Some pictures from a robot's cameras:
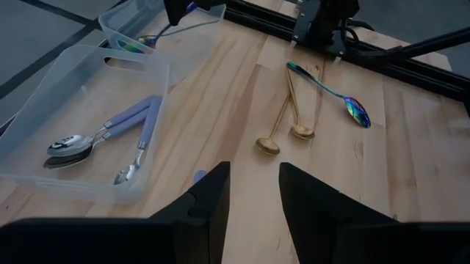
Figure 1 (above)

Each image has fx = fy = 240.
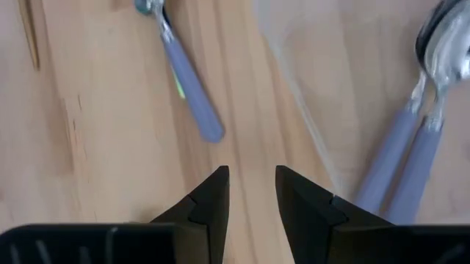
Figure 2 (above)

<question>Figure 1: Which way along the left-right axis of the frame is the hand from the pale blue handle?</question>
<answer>right</answer>
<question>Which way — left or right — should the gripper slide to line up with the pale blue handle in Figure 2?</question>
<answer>right</answer>
